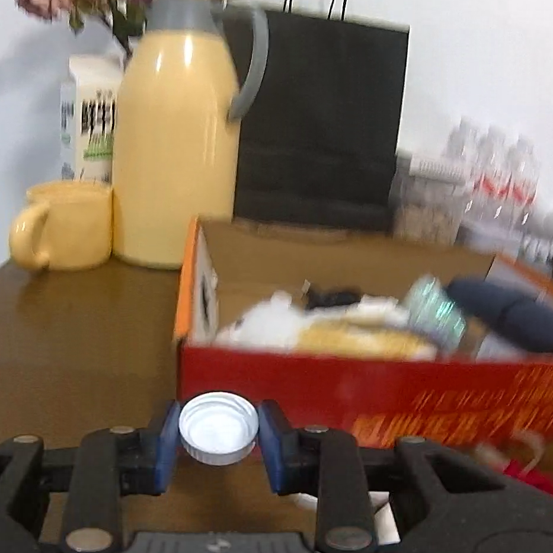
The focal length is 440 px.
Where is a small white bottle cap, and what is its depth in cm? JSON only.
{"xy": [217, 425], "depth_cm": 13.5}
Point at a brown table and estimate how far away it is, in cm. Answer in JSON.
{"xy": [34, 357], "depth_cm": 29.6}
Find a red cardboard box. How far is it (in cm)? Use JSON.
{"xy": [401, 395], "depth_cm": 20.3}
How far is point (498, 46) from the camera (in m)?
0.567
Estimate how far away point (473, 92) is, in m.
0.608
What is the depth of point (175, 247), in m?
0.464
